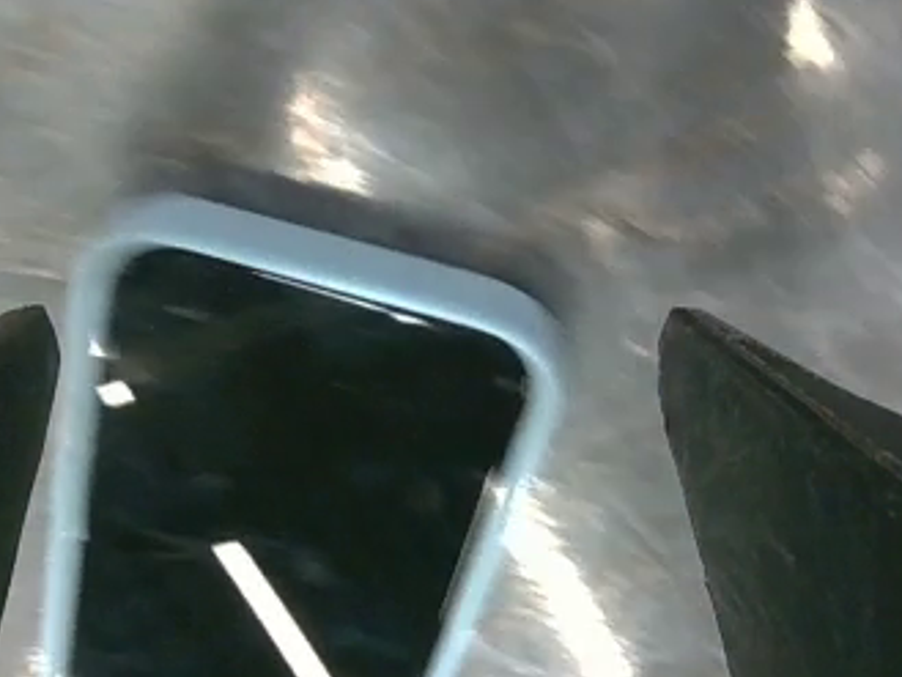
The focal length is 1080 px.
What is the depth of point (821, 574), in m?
0.10
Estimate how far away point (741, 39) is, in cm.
14.4
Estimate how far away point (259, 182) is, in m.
0.17
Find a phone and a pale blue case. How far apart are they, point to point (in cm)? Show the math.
Phone: at (308, 415), depth ≈ 17.8 cm
Pale blue case: at (357, 269), depth ≈ 16.6 cm
Gap in the image plane ≈ 2.6 cm
Depth gap = 17.8 - 16.6 = 1.2 cm
Straight-line distance = sqrt(gap in the image plane^2 + depth gap^2) = sqrt(2.6^2 + 1.2^2) = 2.9 cm
